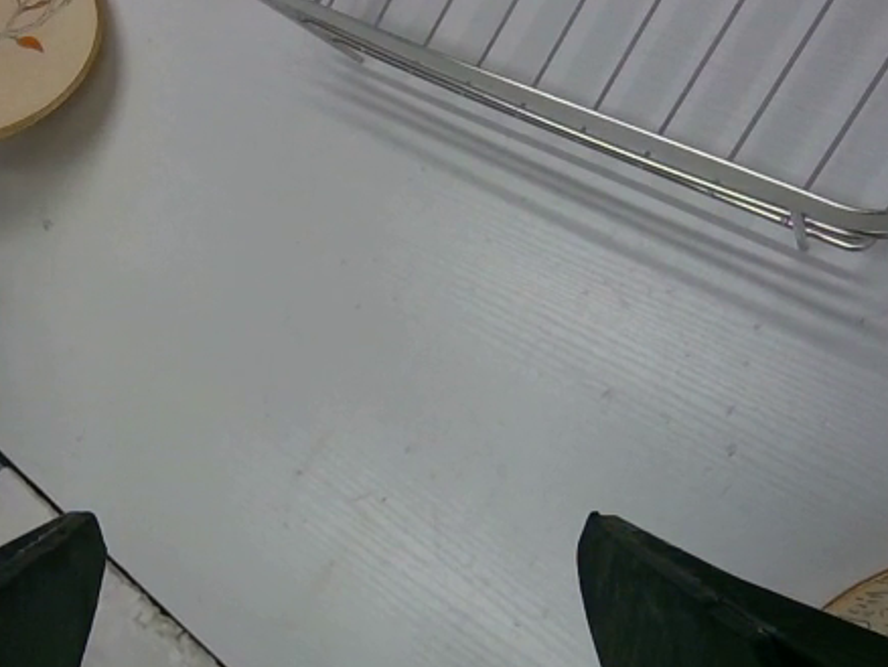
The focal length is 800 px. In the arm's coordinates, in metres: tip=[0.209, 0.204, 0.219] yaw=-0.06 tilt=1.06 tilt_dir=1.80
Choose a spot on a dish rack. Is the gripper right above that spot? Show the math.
Dish rack: at (791, 73)
Spot straight below the gripper: (569, 523)
Error right in the picture ≈ 0.096 m
Error up in the picture ≈ 0.179 m
Picture right, in the arm's axes = (cos(yaw), sin(yaw)) = (cos(-0.06), sin(-0.06)) = (0.998, -0.060)
Picture up, in the arm's axes = (-sin(yaw), cos(yaw)) = (0.060, 0.998)
Move = error right × picture right + error up × picture up = 0.096 × (0.998, -0.060) + 0.179 × (0.060, 0.998) = (0.107, 0.173) m
Target = tip + move = (0.209, 0.204) + (0.107, 0.173) = (0.316, 0.377) m
Distance to move = √(0.107² + 0.173²) = 0.203 m
Lined up (within 0.02 m)? 0.203 ≥ 0.02, so no
